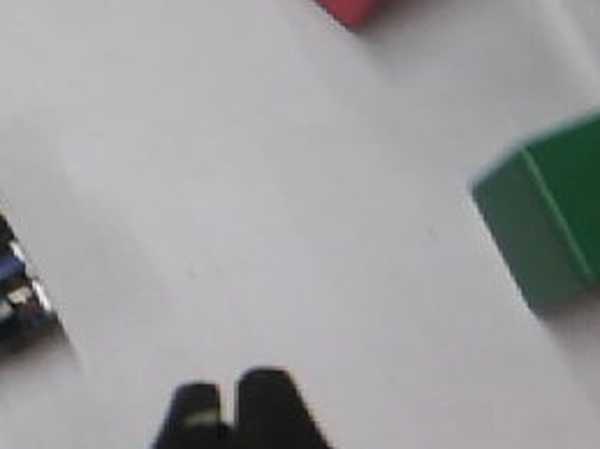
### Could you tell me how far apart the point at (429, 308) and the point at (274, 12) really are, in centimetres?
11.3 centimetres

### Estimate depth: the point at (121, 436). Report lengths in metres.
0.352 metres

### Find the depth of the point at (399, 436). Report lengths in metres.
0.366 metres

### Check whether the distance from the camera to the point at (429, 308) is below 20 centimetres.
Nope

